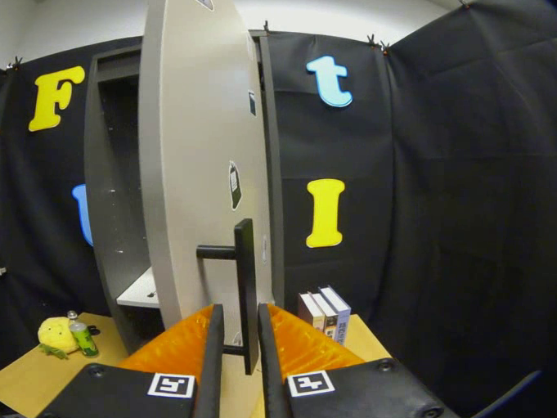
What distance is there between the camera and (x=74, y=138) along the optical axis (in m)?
0.482

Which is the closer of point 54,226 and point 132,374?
point 132,374

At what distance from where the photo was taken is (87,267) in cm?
54.0

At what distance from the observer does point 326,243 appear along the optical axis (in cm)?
62.0

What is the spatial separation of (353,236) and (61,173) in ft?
2.426

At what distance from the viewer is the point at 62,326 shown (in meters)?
0.363

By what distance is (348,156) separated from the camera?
1.969ft

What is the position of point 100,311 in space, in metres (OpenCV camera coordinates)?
(-0.466, 0.332, 0.559)

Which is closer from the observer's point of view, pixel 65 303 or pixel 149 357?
pixel 149 357

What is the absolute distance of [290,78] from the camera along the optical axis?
53.8cm

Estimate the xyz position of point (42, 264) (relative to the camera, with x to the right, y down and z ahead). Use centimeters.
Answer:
(-62.7, 19.3, 50.6)

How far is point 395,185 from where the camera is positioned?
0.639 m

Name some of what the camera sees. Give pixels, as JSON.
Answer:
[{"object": "half-open door", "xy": [194, 157]}, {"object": "handle", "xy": [245, 280]}]

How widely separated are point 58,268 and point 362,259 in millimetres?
801

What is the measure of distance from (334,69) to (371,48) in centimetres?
16.5

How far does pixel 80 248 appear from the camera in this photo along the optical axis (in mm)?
529

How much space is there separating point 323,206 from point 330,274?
19.5 cm
